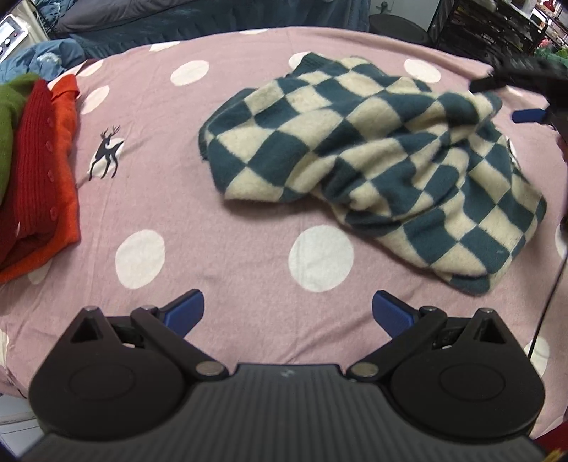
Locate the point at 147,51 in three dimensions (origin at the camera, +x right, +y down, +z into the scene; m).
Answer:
(-0.277, -0.364, 0.387)

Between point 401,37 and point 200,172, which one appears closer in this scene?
point 200,172

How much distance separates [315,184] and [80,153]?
1.179 ft

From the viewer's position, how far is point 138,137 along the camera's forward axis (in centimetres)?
30.9

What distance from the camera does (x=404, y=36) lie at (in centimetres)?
76.2

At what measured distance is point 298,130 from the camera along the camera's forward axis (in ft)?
0.77

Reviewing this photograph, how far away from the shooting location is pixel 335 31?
0.37 meters

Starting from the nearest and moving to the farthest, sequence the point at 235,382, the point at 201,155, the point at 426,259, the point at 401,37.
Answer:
the point at 235,382 → the point at 426,259 → the point at 201,155 → the point at 401,37

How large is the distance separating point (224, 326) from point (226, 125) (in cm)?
20.7

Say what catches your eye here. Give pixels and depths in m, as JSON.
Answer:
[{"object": "pink spotted cloth", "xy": [160, 170], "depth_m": 0.291}]

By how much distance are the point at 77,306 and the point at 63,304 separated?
0.097 feet

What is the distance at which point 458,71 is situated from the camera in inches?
13.34

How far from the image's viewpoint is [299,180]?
0.821ft

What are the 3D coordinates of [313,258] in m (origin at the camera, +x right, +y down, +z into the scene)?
(0.029, 0.027, 0.258)

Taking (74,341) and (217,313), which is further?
(217,313)

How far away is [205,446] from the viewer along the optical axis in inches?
1.41

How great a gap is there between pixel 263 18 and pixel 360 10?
32.5 centimetres

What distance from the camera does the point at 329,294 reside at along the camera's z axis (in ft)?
0.81
